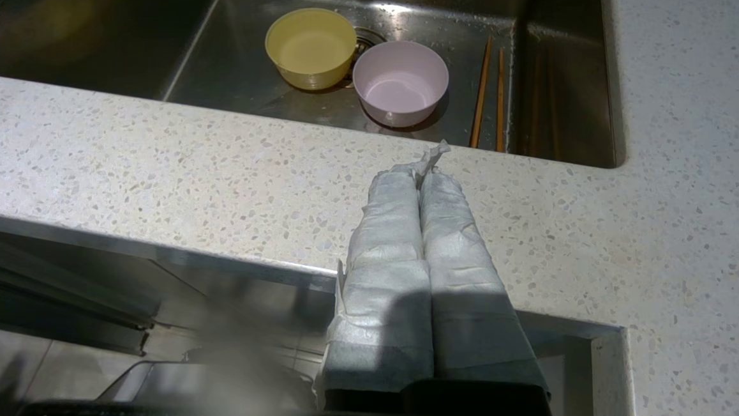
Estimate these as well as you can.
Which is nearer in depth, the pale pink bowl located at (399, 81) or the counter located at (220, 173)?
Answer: counter
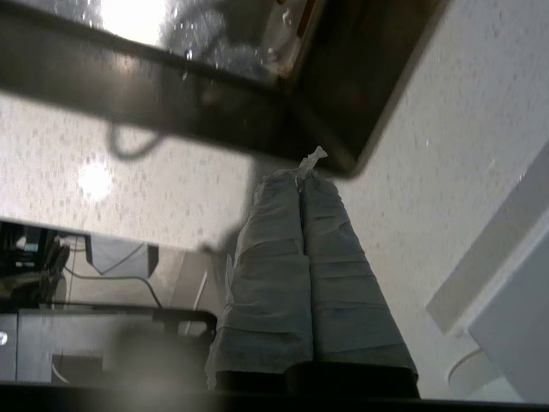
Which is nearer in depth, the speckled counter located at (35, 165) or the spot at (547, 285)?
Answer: speckled counter located at (35, 165)
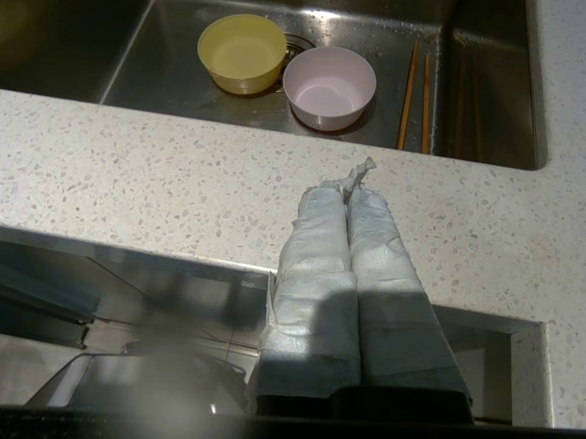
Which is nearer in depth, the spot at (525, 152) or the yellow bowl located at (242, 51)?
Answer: spot at (525, 152)
